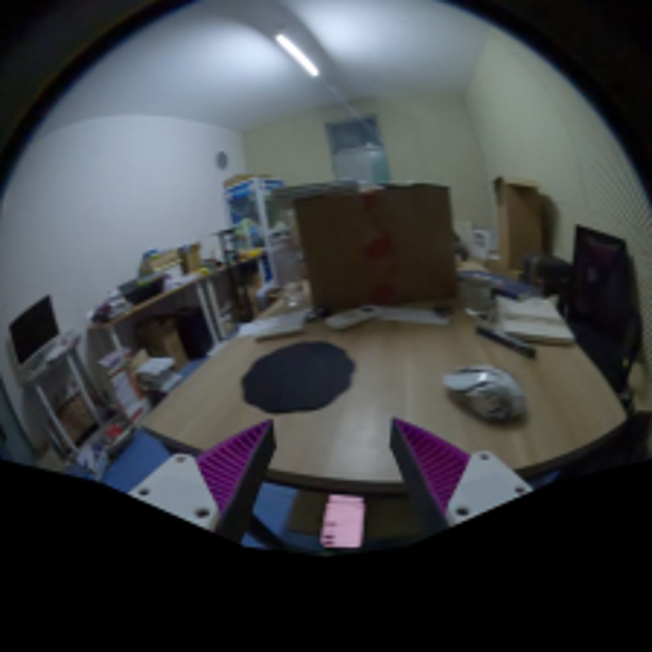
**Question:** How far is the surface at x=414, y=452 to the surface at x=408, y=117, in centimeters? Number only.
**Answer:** 431.4

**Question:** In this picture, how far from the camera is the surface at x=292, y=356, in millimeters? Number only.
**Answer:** 497

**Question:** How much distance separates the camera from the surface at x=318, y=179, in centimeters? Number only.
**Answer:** 359.0

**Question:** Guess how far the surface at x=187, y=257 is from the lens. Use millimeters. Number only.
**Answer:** 2354

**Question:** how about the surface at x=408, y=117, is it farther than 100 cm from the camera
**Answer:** Yes

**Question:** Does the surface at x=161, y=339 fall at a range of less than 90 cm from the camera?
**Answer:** No

